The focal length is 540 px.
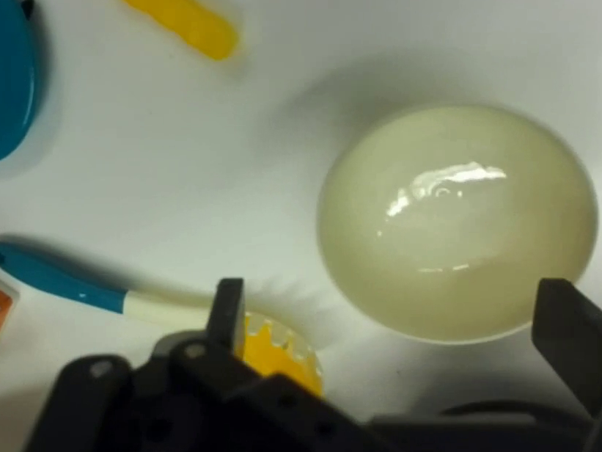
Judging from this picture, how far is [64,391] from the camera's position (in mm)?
100

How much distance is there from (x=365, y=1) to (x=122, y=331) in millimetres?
188

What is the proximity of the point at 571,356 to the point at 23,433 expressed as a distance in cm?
30.7

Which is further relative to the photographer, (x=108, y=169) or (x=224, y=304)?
(x=108, y=169)

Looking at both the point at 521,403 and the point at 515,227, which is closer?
the point at 515,227

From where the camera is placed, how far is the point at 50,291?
248mm

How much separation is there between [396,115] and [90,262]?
0.511ft

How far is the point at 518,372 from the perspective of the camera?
0.752 feet

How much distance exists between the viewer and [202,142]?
0.211 metres

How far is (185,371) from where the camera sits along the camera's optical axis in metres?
0.108

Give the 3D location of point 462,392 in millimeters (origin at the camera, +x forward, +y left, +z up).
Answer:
(240, -71, -73)

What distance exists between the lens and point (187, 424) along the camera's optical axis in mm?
116

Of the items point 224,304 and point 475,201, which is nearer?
point 224,304

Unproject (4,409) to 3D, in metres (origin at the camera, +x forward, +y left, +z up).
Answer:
(0.310, 0.174, -0.107)

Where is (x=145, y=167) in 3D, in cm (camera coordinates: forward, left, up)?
(22.0, 6.4, 2.4)

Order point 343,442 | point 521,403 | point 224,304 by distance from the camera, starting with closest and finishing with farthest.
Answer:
point 343,442
point 224,304
point 521,403

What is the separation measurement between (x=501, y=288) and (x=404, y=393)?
8.2cm

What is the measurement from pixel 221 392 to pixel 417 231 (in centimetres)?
12.9

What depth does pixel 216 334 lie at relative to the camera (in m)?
0.125

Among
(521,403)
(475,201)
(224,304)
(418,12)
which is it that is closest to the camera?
(224,304)

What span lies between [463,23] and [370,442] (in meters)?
0.141

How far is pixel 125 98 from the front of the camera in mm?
209

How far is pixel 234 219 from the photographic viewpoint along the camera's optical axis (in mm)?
223
